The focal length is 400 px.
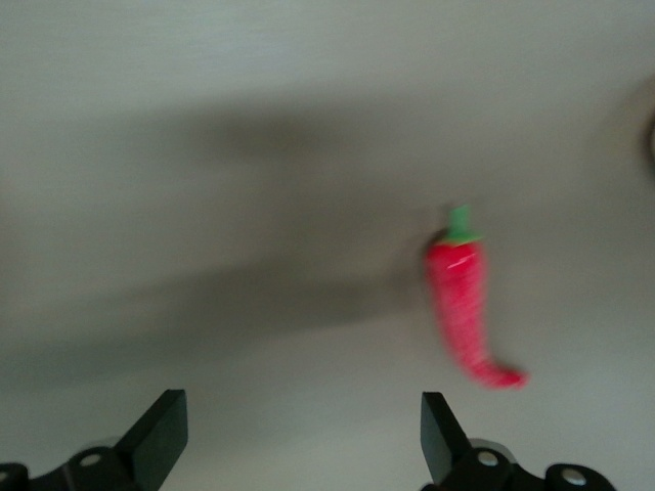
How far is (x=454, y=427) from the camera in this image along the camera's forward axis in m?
0.122

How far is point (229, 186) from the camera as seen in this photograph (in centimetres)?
21.5

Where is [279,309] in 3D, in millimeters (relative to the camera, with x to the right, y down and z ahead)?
(-32, 38, 251)

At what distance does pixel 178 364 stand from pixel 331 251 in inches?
4.84

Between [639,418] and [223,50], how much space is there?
454 millimetres

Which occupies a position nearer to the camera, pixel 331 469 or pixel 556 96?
pixel 556 96

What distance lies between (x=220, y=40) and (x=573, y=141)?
0.211m

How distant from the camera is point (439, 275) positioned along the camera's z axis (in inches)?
9.30

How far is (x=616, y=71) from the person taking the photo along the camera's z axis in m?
0.228

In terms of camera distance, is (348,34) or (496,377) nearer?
(348,34)

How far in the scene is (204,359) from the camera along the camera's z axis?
25.6 cm

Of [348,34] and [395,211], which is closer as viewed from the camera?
[348,34]

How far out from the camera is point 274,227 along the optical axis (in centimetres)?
22.9

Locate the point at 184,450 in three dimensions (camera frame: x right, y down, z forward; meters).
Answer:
(-0.105, 0.145, 0.284)

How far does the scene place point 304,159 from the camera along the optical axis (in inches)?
8.53

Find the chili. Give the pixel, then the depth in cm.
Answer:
(467, 307), 24.7 cm

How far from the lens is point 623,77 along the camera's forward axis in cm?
23.0

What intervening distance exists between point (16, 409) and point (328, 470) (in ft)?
0.725
